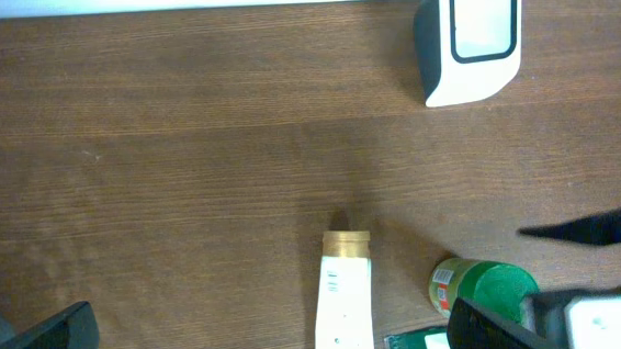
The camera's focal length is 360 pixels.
Is the white barcode scanner right of the gripper or left of it? Answer in a sentence. Answer: With the gripper as reference, the white barcode scanner sits to the right.
In the end effector frame, what up/down move lines me up with the white barcode scanner, in millimeters? Answer in a sentence. Answer: To line the gripper up with the white barcode scanner in its own frame, it must move 69 mm up.
How far in front of the tool tip does the white barcode scanner sit along the approach axis, ignoring sideways offset, in millimeters? Answer in a sentence. Answer: The fingertips would draw level with the white barcode scanner after a forward move of 326 mm.
